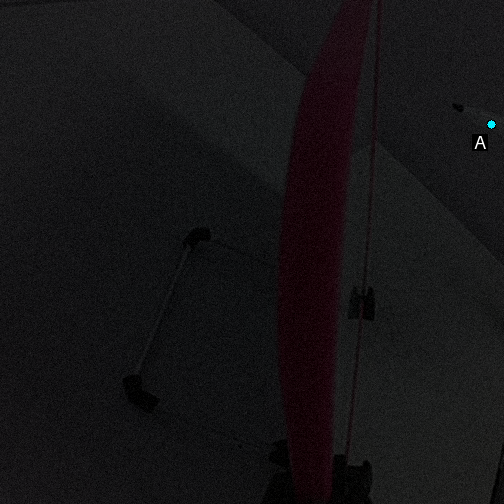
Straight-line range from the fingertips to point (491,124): 19 cm.
